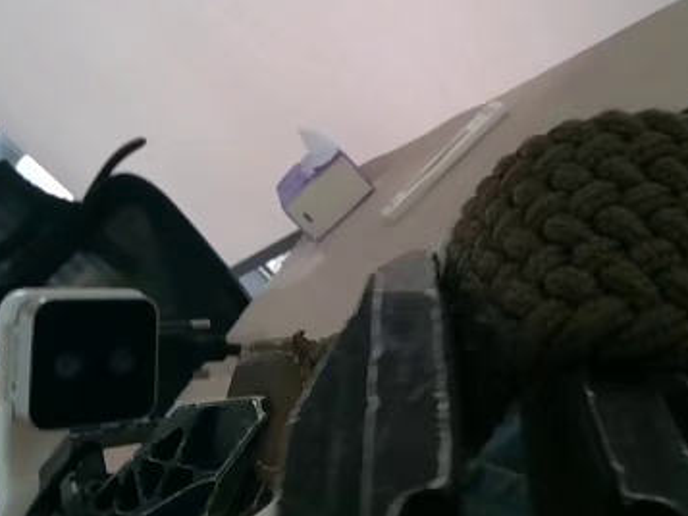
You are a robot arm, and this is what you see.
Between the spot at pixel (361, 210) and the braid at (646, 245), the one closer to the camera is the braid at (646, 245).
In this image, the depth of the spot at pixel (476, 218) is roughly 8.6 cm.
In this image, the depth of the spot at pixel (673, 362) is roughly 6.9 cm.
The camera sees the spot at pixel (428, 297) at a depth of 8.2 cm.
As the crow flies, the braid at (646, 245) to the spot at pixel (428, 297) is 2.4 cm.
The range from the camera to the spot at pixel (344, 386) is 7.0 cm.
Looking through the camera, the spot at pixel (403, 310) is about 8.1 cm away.
